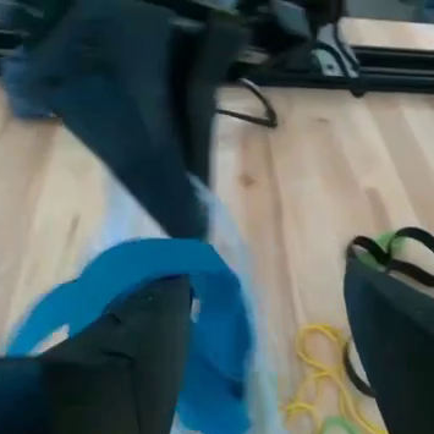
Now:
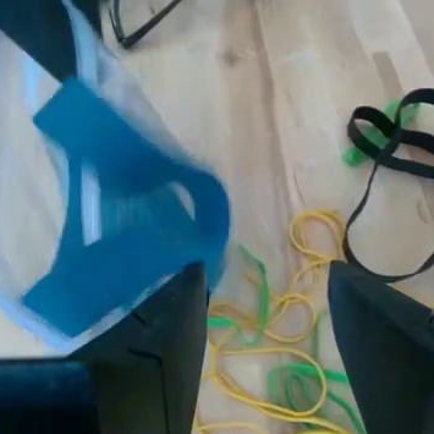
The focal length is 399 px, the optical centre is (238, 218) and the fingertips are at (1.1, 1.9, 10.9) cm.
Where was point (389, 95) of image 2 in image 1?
[380, 228]
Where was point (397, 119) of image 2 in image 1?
[389, 250]
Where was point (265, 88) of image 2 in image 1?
[276, 209]
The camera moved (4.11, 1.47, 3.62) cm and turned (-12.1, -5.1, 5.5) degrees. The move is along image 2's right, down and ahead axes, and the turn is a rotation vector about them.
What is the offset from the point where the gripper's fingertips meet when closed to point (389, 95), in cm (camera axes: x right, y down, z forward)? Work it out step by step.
Same point in image 1: (380, 228)
Lens distortion: small
Corrected for the turn = (380, 228) rotated by (12.1, 5.1, -5.5) degrees = (421, 125)
Parallax in x = 421 - 389 = 32 px
Pixels from centre = 421 - 238 = 183 px
Depth = (focal length · move right - pixels from centre · move ahead) / parallax = (399 · 4.11 - 183 · 3.62) / 32 = (1639.89 - 662.46) / 32 = 977.43 / 32 = 30.5 cm
Right of the camera = (x - centre x) · depth / focal length = (389 - 238) · 30.5 / 399 = 11.5 cm
Down from the camera = (y - centre y) · depth / focal length = (95 - 218) · 30.5 / 399 = -9.4 cm
From the fingertips = (right, down, depth) - fingertips = (11.5, -9.4, 30.5) - (1.1, 1.9, 10.9) = (10.4, -11.3, 19.6) cm
Between the fingers? no
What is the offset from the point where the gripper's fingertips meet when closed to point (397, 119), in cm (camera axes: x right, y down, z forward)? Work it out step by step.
Same point in image 1: (389, 250)
Lens distortion: small
Corrected for the turn = (389, 250) rotated by (12.1, 5.1, -5.5) degrees = (431, 148)
Parallax in x = 431 - 397 = 34 px
Pixels from centre = 431 - 238 = 193 px
Depth = (focal length · move right - pixels from centre · move ahead) / parallax = (399 · 4.11 - 193 · 3.62) / 34 = (1639.89 - 698.66) / 34 = 941.23 / 34 = 27.7 cm
Right of the camera ≈ 11.2 cm
Down from the camera ≈ -6.9 cm
From the fingertips = (right, down, depth) - fingertips = (11.2, -6.9, 27.7) - (1.1, 1.9, 10.9) = (10.1, -8.8, 16.8) cm
Between the fingers? no
